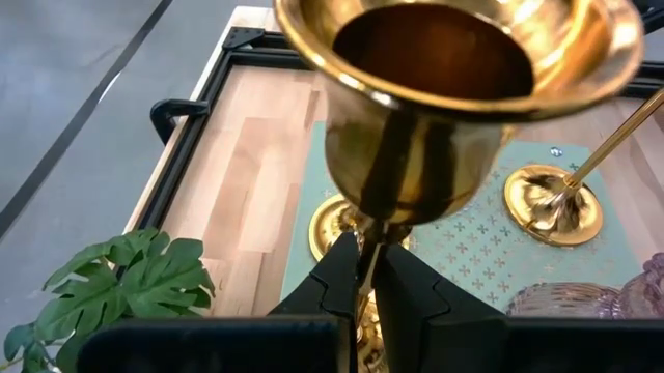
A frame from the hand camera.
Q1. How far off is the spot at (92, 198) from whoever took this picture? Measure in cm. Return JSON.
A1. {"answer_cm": 131.6}

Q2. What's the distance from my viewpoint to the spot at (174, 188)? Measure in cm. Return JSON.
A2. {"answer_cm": 40.5}

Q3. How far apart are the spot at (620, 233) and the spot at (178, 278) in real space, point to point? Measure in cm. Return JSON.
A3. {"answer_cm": 31.0}

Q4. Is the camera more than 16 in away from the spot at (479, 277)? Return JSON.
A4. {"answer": false}

